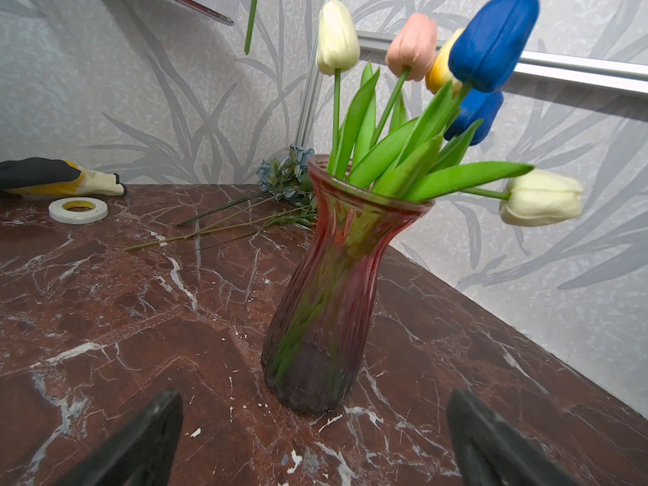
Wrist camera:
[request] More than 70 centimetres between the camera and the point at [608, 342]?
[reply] no
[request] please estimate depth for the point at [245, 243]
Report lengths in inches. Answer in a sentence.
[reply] Measured from the camera, the point at [245, 243] is 19.6 inches away.
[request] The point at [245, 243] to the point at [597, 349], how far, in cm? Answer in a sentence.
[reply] As the crow flies, the point at [245, 243] to the point at [597, 349] is 63.0 centimetres.
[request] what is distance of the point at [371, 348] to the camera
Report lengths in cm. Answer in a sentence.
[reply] The distance between the lens and the point at [371, 348] is 37.1 centimetres.
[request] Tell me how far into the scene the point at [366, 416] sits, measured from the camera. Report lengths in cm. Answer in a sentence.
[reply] From where the picture was taken, the point at [366, 416] is about 28.8 centimetres away.
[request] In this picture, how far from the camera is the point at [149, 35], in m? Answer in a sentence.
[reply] The estimated depth of the point at [149, 35] from the camera is 0.539 metres.
